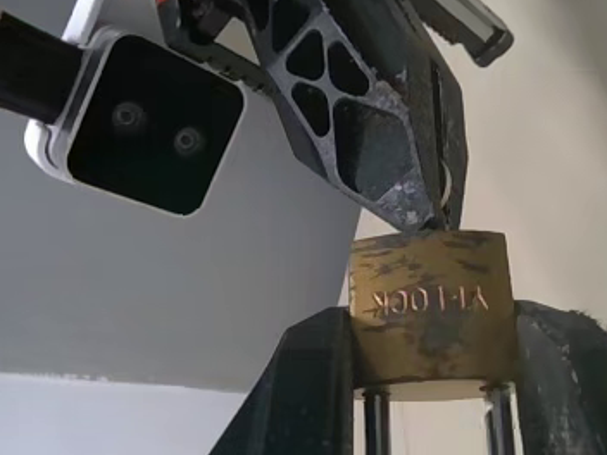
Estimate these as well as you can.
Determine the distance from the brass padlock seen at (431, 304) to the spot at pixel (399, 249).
1.0 centimetres
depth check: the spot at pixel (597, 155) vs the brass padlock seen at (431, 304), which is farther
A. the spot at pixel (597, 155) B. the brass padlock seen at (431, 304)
A.
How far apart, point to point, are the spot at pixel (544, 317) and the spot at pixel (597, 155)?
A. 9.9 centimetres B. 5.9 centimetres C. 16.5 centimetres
C.
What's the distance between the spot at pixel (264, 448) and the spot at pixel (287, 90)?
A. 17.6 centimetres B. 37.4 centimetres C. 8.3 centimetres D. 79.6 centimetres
C.
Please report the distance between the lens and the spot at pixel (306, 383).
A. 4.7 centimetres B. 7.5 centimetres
B.
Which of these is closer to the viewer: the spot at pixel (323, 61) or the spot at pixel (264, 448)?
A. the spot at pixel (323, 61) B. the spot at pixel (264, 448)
B.
